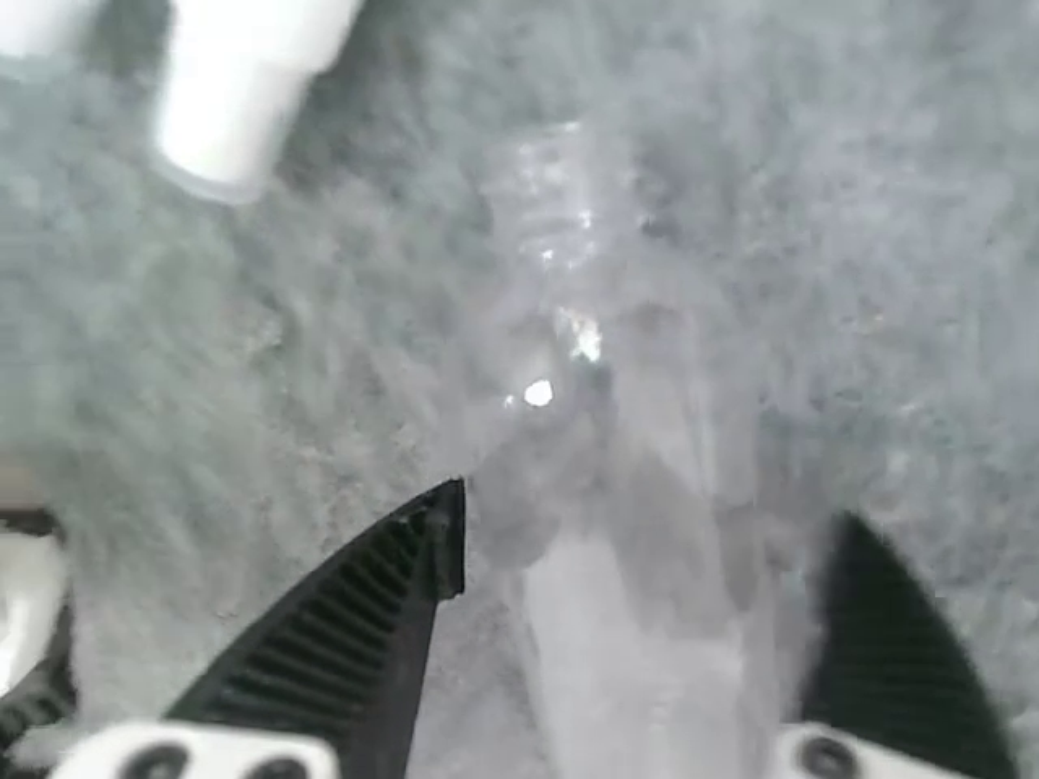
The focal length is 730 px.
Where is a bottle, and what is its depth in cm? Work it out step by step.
Location: (604, 396)
Opposite edges: (474, 467), (752, 442)
Size in the image = sqrt((752 - 474)**2 + (467 - 442)**2) = 279 px
True size ~ 5.3 cm
Depth = focal length * true size / size in the image = 730 * 5.3 / 279 = 13.9 cm
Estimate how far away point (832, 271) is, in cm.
11.4
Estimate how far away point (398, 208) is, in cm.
12.2
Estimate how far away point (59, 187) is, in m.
0.133
